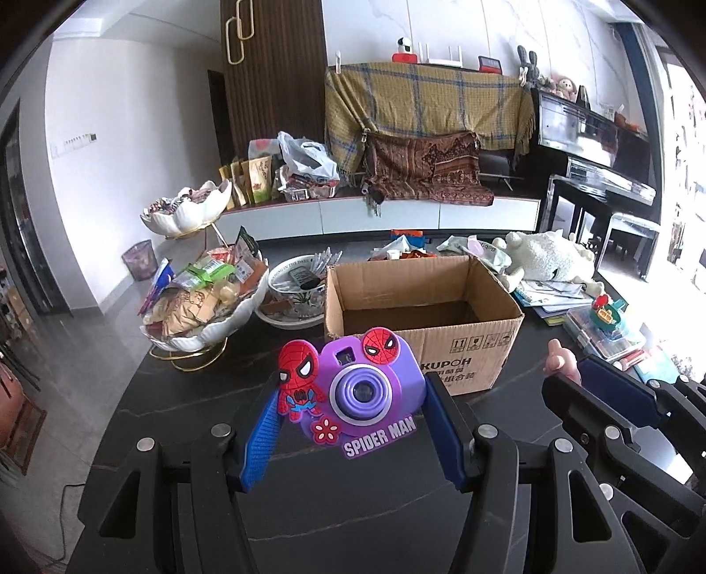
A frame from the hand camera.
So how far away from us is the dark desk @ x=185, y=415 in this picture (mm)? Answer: Its depth is about 368 millimetres.
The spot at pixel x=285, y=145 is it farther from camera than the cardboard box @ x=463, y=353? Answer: yes
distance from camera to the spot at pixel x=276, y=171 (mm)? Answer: The depth is 1333 millimetres.
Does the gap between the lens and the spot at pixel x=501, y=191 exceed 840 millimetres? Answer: yes
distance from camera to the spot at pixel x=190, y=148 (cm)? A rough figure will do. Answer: 242 centimetres or so.
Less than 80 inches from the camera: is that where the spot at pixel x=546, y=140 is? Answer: yes
